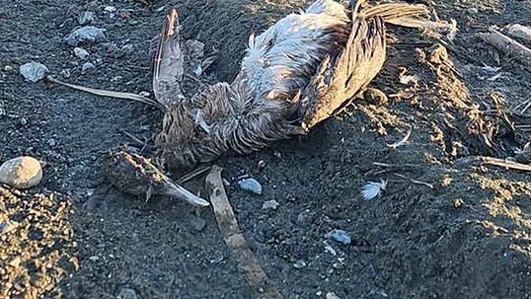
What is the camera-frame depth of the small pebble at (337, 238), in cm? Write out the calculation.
Opposite edges: (327, 232), (351, 242)
Physical span across the line of sight ~ 10.8 cm
Apparent span = sqrt((351 - 327)**2 + (242 - 232)**2) = 26 px
Focal length ~ 770 px
Distance from the camera = focal length * physical span / apparent span = 770 * 10.8 / 26 = 319.8 cm
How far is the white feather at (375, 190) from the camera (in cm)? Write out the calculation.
Opposite edges: (360, 193), (386, 182)
Physical span across the line of sight ~ 12.4 cm
Apparent span = sqrt((386 - 360)**2 + (193 - 182)**2) = 28 px
Distance from the camera = focal length * physical span / apparent span = 770 * 12.4 / 28 = 341.0 cm
